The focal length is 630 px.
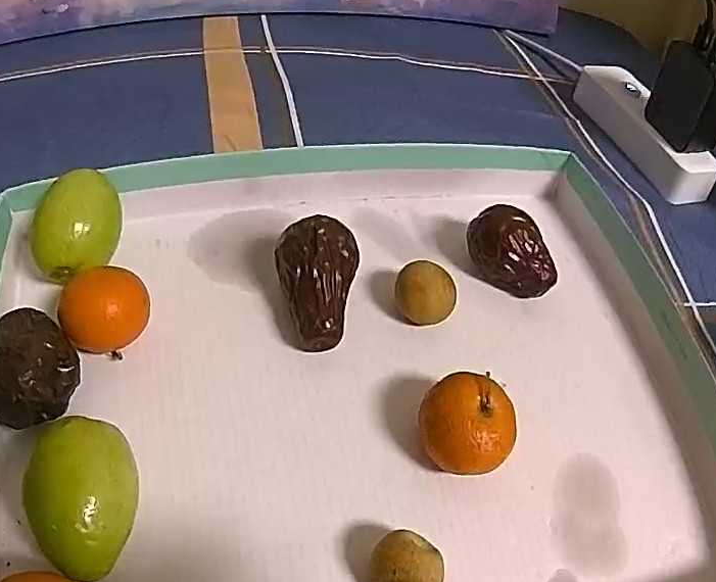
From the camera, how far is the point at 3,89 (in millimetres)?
360

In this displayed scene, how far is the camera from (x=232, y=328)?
0.809ft

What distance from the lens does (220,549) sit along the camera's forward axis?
18.6 centimetres

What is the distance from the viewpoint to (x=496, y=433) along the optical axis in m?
0.204

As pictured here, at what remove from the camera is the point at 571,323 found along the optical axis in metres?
0.279

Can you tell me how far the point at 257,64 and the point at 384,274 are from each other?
0.627ft

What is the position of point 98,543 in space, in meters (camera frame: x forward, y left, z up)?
(0.158, 0.074, -0.072)

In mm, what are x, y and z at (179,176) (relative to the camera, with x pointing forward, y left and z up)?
(276, 78, 54)

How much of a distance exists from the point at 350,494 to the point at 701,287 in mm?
240

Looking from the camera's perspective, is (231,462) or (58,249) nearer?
(231,462)

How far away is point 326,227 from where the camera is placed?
0.248m

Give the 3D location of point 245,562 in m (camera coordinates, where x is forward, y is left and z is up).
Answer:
(0.185, 0.034, -0.087)

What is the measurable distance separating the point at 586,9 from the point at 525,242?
461mm

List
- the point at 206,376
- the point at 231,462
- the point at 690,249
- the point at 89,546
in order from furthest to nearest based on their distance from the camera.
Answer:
1. the point at 690,249
2. the point at 206,376
3. the point at 231,462
4. the point at 89,546

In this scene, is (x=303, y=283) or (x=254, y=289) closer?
(x=303, y=283)

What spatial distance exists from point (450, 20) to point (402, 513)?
41.9 centimetres

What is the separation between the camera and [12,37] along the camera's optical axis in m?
0.413

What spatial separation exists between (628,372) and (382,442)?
12.6cm

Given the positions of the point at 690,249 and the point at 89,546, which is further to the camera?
the point at 690,249

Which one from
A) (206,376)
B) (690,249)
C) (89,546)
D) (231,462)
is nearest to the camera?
(89,546)

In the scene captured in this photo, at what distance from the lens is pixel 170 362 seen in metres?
0.231

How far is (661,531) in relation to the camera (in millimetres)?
218

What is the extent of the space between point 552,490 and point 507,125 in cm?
24.2
